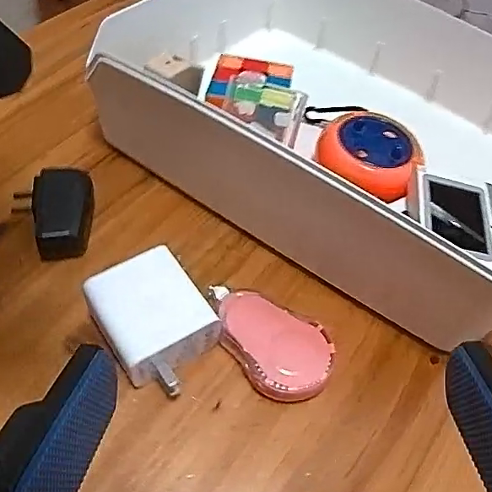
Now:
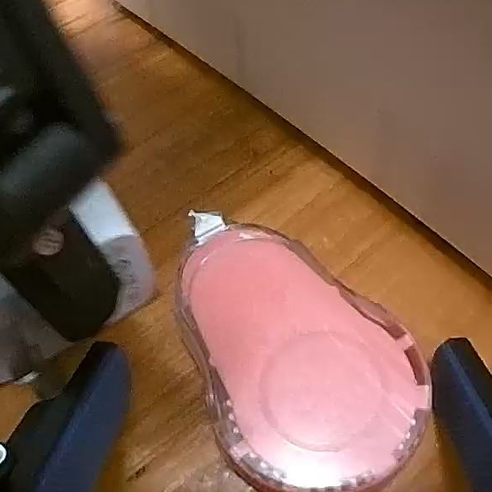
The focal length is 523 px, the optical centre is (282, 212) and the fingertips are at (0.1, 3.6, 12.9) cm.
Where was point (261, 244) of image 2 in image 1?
[248, 297]
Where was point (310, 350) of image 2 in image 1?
[283, 339]
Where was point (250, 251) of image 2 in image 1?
[245, 301]
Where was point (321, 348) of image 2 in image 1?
[287, 337]
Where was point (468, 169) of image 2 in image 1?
[338, 255]
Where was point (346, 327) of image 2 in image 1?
[294, 327]
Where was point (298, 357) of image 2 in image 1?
[279, 342]
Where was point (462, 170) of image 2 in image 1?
[336, 256]
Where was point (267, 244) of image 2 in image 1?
[251, 296]
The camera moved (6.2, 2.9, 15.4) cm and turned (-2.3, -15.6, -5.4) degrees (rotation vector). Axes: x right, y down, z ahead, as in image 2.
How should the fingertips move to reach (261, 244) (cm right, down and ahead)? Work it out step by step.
In image 1: (248, 297)
Lens distortion: small
Corrected for the turn = (248, 297) rotated by (2.3, 15.6, 5.4) degrees = (385, 280)
Disparity in x = 385 − 261 = 124 px
Pixels from centre = 385 − 282 = 103 px
Depth = (focal length × move right − pixels from centre × move ahead) ÷ disparity = (523 × 6.2 − 103 × 15.4) ÷ 124 = (3242.6 − 1586.2) ÷ 124 = 1656.4 ÷ 124 = 13.4 cm
Right of the camera = (x − centre x) × depth ÷ focal length = (261 − 282) × 13.4 ÷ 523 = -0.5 cm
Down from the camera = (y − centre y) × depth ÷ focal length = (244 − 212) × 13.4 ÷ 523 = 0.8 cm
Offset = (right, down, depth) − fingertips = (-0.5, 0.8, 13.4) − (0.1, 3.6, 12.9) = (-0.6, -2.8, 0.5) cm
Between the fingers? no
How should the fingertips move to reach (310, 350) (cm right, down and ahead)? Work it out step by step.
In image 1: (283, 339)
Lens distortion: small
Corrected for the turn = (283, 339) rotated by (2.3, 15.6, 5.4) degrees = (417, 327)
Disparity in x = 417 − 310 = 107 px
Pixels from centre = 417 − 282 = 135 px
Depth = (focal length × move right − pixels from centre × move ahead) ÷ disparity = (523 × 6.2 − 135 × 15.4) ÷ 107 = (3242.6 − 2079) ÷ 107 = 1163.6 ÷ 107 = 10.9 cm
Right of the camera = (x − centre x) × depth ÷ focal length = (310 − 282) × 10.9 ÷ 523 = 0.6 cm
Down from the camera = (y − centre y) × depth ÷ focal length = (350 − 212) × 10.9 ÷ 523 = 2.9 cm
Offset = (right, down, depth) − fingertips = (0.6, 2.9, 10.9) − (0.1, 3.6, 12.9) = (0.5, -0.7, -2.0) cm
Between the fingers? maybe
